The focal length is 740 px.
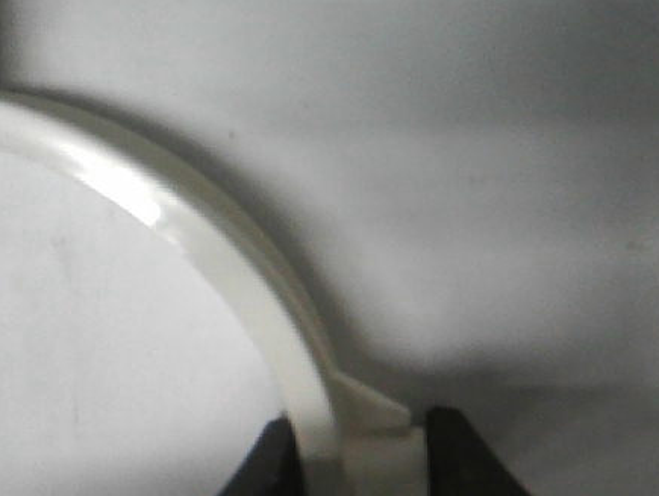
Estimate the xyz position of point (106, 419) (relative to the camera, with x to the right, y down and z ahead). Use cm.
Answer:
(-3.8, 2.9, 12.8)

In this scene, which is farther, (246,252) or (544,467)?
(544,467)

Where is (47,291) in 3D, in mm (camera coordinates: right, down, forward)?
(-46, 7, 125)

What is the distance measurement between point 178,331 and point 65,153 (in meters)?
0.037

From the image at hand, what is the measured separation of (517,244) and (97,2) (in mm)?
75

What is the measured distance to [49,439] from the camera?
129 millimetres

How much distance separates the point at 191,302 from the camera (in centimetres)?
12.4

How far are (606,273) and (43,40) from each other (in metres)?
0.096

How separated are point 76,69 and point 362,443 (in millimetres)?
72

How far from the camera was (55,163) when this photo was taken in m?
0.102

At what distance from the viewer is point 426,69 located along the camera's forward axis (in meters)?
0.117

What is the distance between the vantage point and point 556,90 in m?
0.116

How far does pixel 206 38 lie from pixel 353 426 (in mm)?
63

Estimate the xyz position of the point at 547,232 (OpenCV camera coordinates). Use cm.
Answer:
(3.5, -0.2, 12.0)

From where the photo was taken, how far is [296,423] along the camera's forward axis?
0.349ft

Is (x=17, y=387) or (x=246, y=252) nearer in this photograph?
(x=246, y=252)

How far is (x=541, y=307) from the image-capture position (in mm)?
122

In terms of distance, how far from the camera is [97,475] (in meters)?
0.130

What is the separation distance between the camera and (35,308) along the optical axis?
0.411 feet
